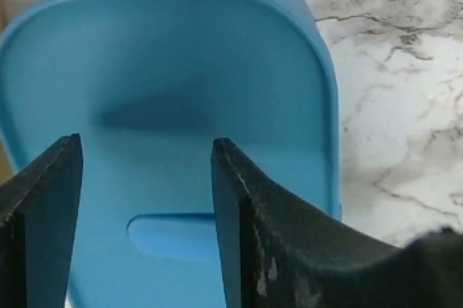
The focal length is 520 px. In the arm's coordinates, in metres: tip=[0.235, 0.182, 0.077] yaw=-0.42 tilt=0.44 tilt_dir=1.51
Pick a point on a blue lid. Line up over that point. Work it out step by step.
Blue lid: pixel (166, 53)
Spot straight below the gripper: (153, 127)
Gap right in the picture ≈ 0.004 m
Gap up in the picture ≈ 0.026 m
Picture right, in the arm's axes = (cos(yaw), sin(yaw)) = (cos(-0.42), sin(-0.42)) = (0.913, -0.408)
Picture up, in the arm's axes = (-sin(yaw), cos(yaw)) = (0.408, 0.913)
Move = gap right · picture right + gap up · picture up = 0.004 · (0.913, -0.408) + 0.026 · (0.408, 0.913) = (0.014, 0.022) m
New position = tip + move = (0.235, 0.182) + (0.014, 0.022) = (0.249, 0.204) m
Length of the move = √(0.014² + 0.022²) = 0.026 m
Lined up before moving (within 0.02 m)? 0.026 ≥ 0.02, so no
